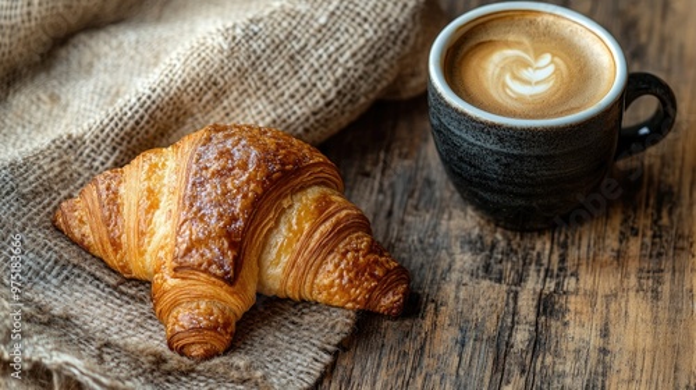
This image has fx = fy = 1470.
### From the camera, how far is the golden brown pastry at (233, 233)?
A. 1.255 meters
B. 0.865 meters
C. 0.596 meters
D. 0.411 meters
C

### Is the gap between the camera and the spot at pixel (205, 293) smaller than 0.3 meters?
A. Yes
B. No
B

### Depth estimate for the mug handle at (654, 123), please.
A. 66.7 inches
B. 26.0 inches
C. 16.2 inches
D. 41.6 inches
B

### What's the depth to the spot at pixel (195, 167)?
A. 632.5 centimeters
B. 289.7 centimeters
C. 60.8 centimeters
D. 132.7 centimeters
C

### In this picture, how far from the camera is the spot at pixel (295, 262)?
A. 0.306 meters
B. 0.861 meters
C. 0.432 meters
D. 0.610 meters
D

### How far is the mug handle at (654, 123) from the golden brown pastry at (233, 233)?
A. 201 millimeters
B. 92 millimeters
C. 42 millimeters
A

